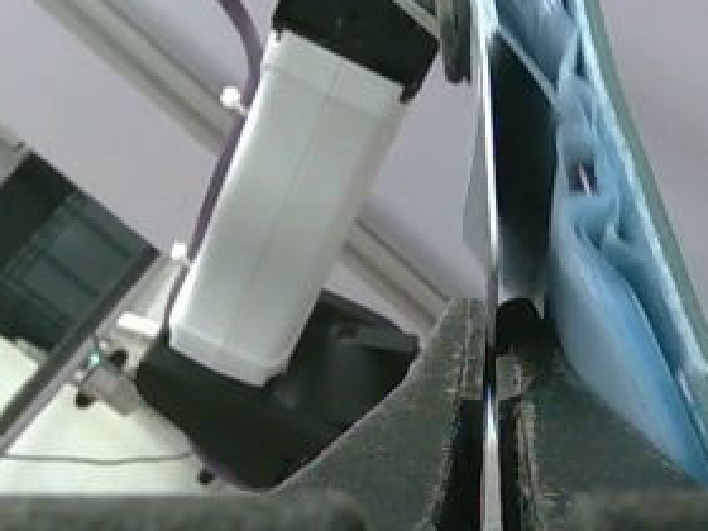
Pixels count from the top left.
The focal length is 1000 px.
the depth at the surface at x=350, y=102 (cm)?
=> 36.7 centimetres from the camera.
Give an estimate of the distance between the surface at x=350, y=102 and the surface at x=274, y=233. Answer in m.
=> Roughly 0.072 metres in a straight line.
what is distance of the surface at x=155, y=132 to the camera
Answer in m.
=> Somewhere near 0.968 metres.
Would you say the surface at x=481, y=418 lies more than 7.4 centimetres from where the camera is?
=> Yes
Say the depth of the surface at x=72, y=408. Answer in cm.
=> Somewhere near 130.1 centimetres.
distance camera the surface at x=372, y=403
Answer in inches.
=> Depth: 18.9 inches.
